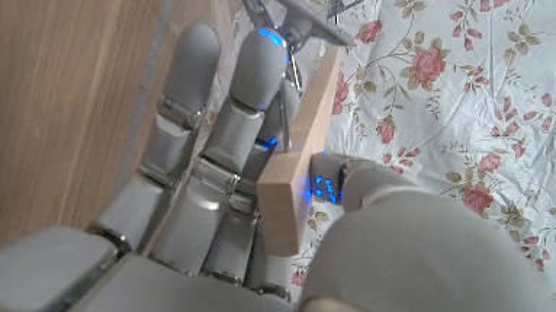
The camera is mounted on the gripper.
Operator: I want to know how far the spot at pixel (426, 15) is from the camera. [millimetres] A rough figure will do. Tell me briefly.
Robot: About 647 mm from the camera.
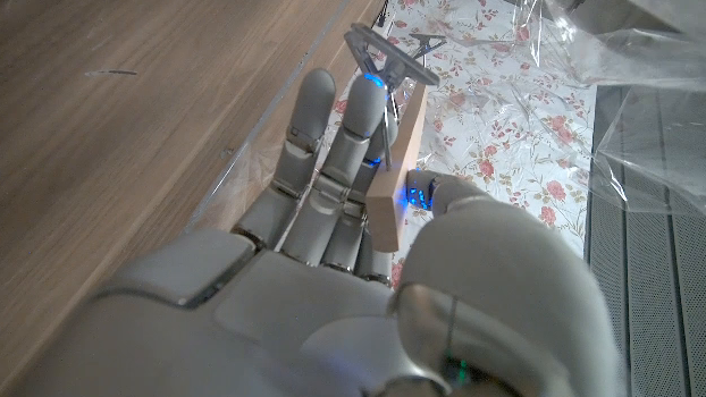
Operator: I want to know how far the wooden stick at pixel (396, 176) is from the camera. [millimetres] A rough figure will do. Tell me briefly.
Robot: About 120 mm from the camera.
